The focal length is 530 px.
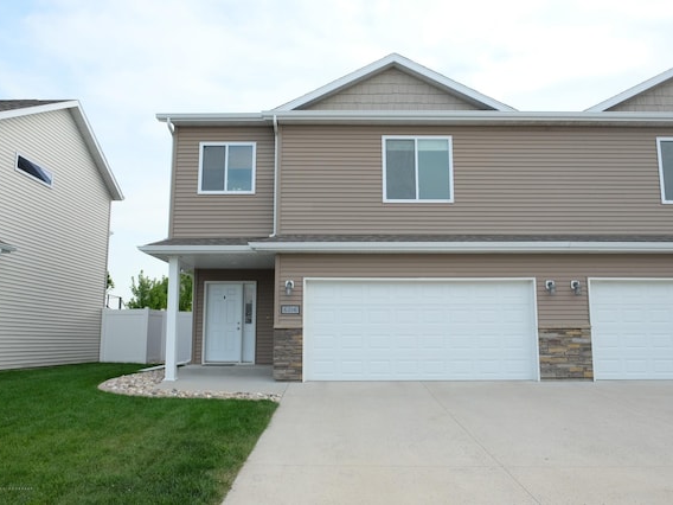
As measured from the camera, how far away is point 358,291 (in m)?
10.2

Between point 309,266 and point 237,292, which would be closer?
point 309,266

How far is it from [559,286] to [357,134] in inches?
199

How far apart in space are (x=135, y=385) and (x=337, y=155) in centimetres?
590

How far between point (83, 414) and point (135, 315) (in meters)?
9.78

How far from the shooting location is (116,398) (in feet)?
26.6

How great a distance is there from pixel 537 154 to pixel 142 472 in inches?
381

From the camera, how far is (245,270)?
1298 centimetres

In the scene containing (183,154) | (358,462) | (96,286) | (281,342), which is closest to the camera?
(358,462)

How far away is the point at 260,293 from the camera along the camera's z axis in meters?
13.0

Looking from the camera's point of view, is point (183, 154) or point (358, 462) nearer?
point (358, 462)

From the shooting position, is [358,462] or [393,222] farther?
[393,222]

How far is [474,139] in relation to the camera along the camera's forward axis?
11.2m

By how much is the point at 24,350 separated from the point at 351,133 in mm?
9671

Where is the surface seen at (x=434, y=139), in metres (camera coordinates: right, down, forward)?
(2.06, -2.39, 11.18)

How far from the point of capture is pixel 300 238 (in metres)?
10.3

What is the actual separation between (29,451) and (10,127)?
10.2 meters

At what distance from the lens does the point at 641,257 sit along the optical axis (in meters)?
10.2

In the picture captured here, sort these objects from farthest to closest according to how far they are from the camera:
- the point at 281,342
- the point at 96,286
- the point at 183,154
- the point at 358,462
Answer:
the point at 96,286 > the point at 183,154 > the point at 281,342 > the point at 358,462

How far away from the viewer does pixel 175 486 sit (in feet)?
13.9

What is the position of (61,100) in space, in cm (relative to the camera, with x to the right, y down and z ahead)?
(-785, -434, 1525)

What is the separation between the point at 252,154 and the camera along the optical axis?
39.3 feet

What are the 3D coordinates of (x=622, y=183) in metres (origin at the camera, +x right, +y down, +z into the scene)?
(5.99, -1.45, 11.06)
